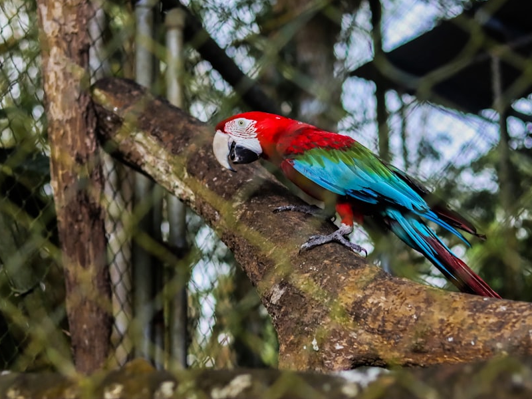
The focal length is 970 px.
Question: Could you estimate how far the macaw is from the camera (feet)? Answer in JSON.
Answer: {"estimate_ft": 6.4}

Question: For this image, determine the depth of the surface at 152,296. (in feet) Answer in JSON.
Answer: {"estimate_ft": 7.1}

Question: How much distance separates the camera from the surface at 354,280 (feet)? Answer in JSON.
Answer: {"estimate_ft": 5.4}

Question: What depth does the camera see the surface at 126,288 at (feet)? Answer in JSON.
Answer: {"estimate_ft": 7.0}

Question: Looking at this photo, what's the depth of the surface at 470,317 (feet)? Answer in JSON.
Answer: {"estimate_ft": 4.8}

